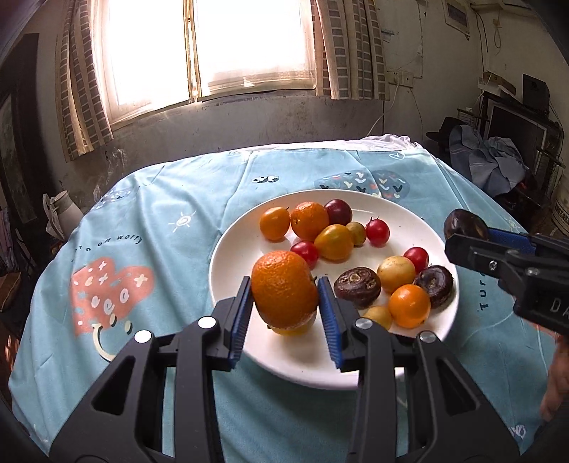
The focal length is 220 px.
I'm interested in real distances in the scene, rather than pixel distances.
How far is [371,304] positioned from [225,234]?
0.558 ft

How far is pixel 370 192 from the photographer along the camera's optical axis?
12.57 inches

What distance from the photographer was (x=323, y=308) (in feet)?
0.332

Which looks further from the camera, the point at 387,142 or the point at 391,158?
the point at 387,142

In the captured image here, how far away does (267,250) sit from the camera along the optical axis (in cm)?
25.4

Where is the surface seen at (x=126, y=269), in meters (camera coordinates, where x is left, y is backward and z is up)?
(0.209, -0.229, -0.058)

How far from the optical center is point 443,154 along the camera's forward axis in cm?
87.6

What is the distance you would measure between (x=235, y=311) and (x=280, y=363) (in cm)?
7.8

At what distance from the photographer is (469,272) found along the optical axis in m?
0.189

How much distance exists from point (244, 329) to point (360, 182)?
0.306 m

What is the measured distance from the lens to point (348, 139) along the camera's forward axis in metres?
1.030

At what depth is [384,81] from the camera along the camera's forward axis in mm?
719

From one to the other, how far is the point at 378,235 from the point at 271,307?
184mm

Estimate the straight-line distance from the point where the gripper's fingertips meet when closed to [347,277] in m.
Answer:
0.086

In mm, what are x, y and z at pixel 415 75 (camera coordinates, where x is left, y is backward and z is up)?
(-722, -830, 830)

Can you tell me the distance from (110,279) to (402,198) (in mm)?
441

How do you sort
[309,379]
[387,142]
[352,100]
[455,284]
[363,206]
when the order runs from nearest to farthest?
[309,379]
[455,284]
[363,206]
[387,142]
[352,100]

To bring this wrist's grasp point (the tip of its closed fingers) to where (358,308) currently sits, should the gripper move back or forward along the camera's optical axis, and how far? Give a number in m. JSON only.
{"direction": "forward", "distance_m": 0.050}

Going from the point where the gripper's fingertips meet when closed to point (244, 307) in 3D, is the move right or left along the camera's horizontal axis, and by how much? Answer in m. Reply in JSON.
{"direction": "left", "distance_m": 0.018}

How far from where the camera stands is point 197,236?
279 millimetres

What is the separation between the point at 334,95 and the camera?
71.2 cm

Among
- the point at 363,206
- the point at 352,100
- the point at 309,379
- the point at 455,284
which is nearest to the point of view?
the point at 309,379

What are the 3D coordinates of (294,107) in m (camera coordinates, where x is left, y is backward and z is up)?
(-0.049, -0.910, 0.551)

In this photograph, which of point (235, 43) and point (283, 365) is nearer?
point (283, 365)

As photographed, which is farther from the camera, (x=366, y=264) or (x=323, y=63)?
(x=323, y=63)

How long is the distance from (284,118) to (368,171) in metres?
0.727

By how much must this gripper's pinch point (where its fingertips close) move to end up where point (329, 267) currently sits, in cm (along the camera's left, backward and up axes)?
(-4.9, -10.0, -1.0)
